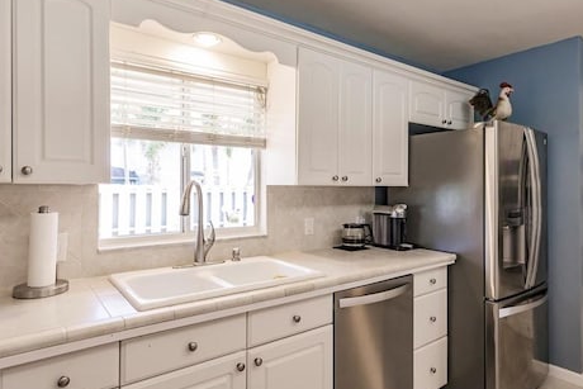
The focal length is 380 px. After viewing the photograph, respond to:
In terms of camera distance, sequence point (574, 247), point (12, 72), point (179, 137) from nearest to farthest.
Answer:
1. point (12, 72)
2. point (179, 137)
3. point (574, 247)

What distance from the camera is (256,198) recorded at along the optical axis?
2.42 metres

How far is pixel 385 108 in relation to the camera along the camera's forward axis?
2508 mm

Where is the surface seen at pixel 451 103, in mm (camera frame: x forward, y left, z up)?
(2921, -1273, 723)

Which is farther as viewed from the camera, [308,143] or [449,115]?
[449,115]

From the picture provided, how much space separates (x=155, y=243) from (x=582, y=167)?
2900 millimetres

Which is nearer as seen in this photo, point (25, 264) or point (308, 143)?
point (25, 264)

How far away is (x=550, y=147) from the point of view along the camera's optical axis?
2726 mm

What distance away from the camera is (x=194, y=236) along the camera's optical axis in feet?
7.00

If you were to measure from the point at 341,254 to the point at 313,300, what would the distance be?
72cm

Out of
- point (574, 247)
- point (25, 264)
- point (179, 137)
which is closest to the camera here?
point (25, 264)

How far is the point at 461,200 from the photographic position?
2.32 m

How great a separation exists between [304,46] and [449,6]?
977 millimetres

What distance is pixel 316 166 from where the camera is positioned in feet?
7.20

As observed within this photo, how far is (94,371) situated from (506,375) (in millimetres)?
2213

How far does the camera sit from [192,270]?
1.93m

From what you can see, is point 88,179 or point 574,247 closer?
point 88,179

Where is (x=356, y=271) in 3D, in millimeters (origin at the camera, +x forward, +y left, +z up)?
(1871, -330, -387)

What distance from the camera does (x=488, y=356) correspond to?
2.18 meters

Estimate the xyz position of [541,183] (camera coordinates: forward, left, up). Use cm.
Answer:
(250, -171, 8)

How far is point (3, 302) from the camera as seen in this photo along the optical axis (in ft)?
4.68

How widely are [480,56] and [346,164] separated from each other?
175cm

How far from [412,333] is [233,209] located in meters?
1.29
